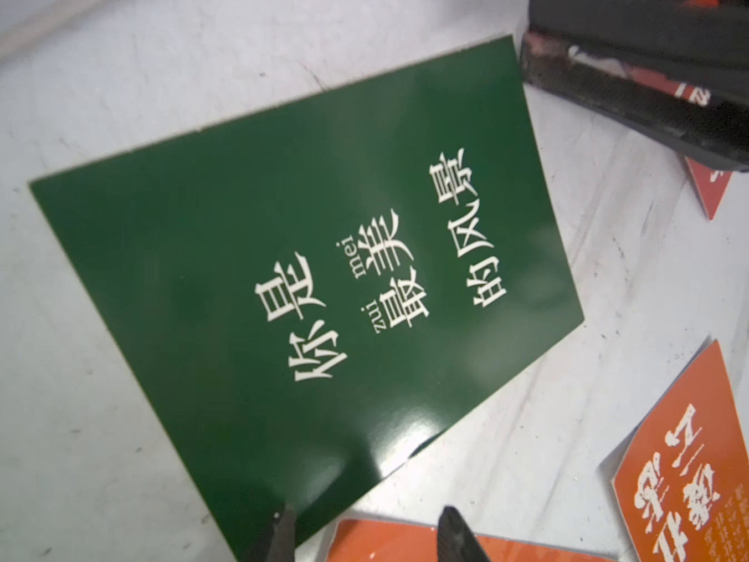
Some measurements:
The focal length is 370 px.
1. Estimate the gripper-frame move that brings the fingertips to the green card at (317, 256). (Unit: cm)
That's 1.0 cm to the left, 5.5 cm up and 3.3 cm forward.
2. In the approach direction, what's the distance between the fingertips and the orange card at (686, 492) (cm)?
Approximately 6.4 cm.
3. sideways offset the orange card at (686, 492) vs gripper
(Unit: cm)
Something like 16.3 cm to the right.
